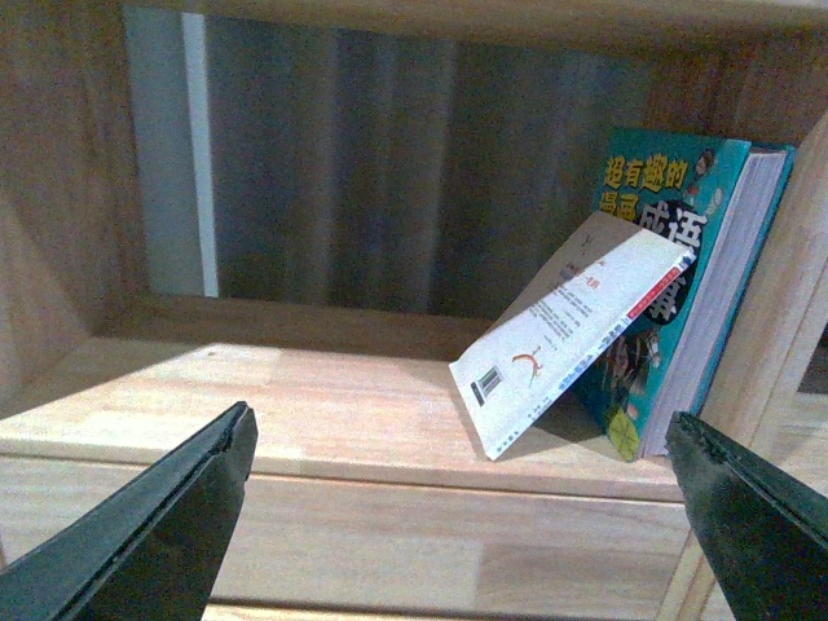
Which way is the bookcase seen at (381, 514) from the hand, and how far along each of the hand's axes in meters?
Left: 0.033 metres, down: 0.256 metres and forward: 0.188 metres.
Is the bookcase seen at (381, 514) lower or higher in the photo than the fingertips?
Lower.
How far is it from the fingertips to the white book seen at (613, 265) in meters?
0.336 metres.
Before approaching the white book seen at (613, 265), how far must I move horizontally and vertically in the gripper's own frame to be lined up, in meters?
Right: 0.146 metres and down: 0.095 metres.
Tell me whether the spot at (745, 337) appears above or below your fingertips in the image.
Above.
